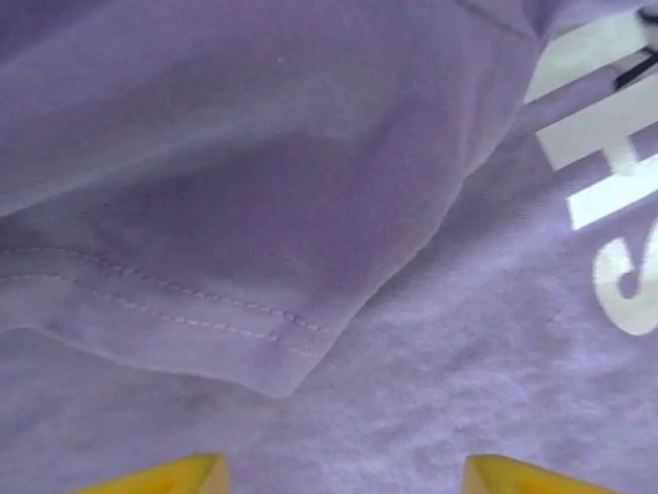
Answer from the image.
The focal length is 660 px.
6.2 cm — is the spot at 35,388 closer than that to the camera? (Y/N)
N
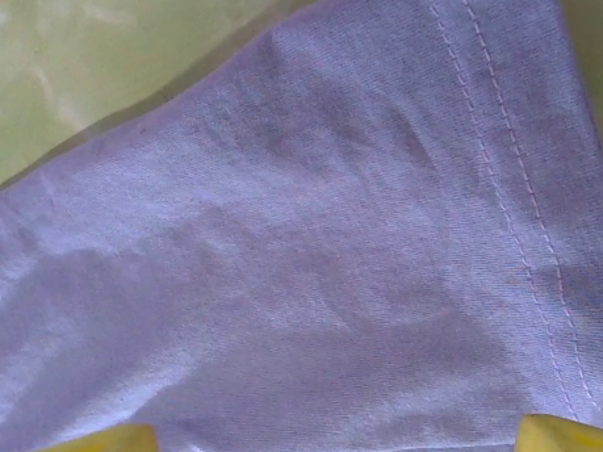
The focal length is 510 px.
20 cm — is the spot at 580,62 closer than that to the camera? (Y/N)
Y
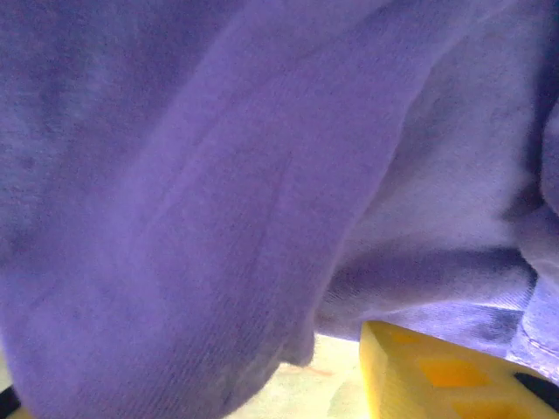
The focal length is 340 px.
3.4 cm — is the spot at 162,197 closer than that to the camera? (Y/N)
N
